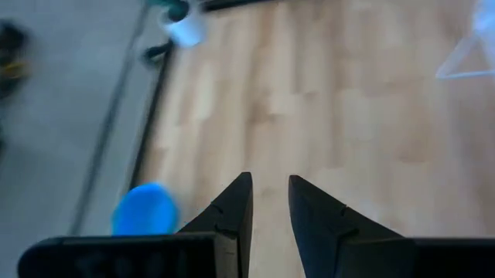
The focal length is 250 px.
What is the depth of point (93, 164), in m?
1.773
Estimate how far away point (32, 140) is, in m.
2.059
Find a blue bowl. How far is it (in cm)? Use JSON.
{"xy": [147, 211], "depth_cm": 48.8}
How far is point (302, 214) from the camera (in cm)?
8.5
